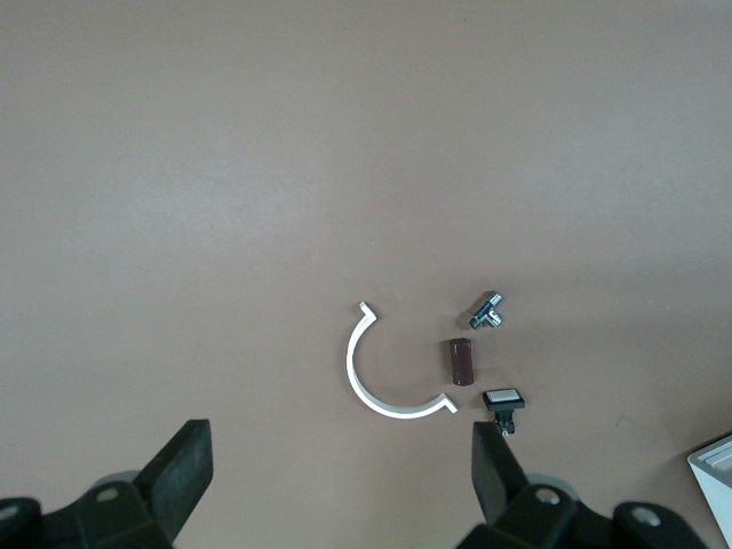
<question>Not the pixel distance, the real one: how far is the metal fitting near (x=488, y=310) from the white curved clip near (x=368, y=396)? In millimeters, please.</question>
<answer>around 206 millimeters</answer>
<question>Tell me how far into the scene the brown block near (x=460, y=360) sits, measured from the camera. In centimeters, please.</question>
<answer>around 60.9 centimeters</answer>
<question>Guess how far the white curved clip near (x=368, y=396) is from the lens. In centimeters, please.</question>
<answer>around 62.7 centimeters</answer>
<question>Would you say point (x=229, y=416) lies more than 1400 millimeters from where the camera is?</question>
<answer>no</answer>
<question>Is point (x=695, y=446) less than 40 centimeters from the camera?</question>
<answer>no</answer>
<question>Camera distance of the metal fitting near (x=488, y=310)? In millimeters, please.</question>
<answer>around 606 millimeters</answer>
